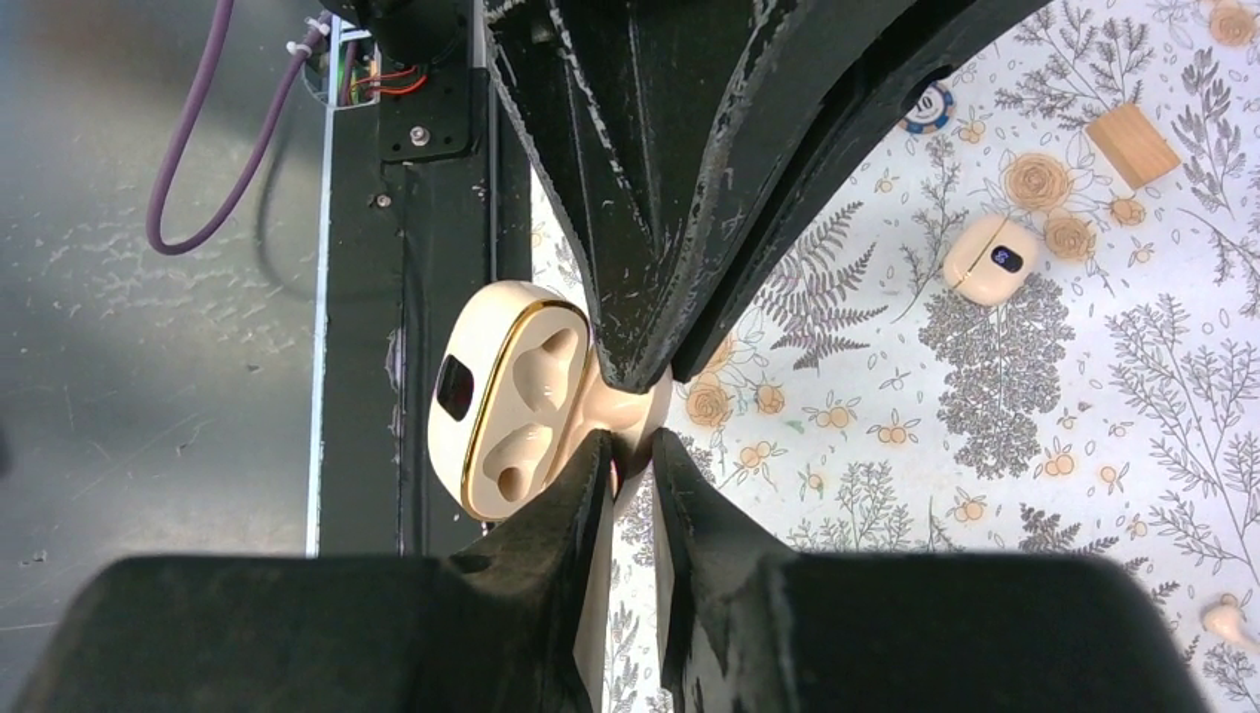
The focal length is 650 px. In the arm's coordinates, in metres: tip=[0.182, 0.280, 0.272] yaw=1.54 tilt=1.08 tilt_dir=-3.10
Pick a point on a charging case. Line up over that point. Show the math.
Charging case: pixel (522, 394)
Going straight down, the gripper lands at: (632, 442)
Gap right in the picture ≈ -0.022 m
Gap up in the picture ≈ 0.010 m
Picture right, in the arm's axes = (cos(yaw), sin(yaw)) = (cos(1.54), sin(1.54)) = (0.031, 1.000)
Picture up, in the arm's axes = (-sin(yaw), cos(yaw)) = (-1.000, 0.031)
Move = gap right · picture right + gap up · picture up = -0.022 · (0.031, 1.000) + 0.010 · (-1.000, 0.031) = (-0.011, -0.022) m
New position = tip + move = (0.182, 0.280) + (-0.011, -0.022) = (0.171, 0.258) m
Distance to move = √((-0.011)² + (-0.022)²) = 0.025 m
Lined up already (within 0.02 m)? 0.025 ≥ 0.02, so no
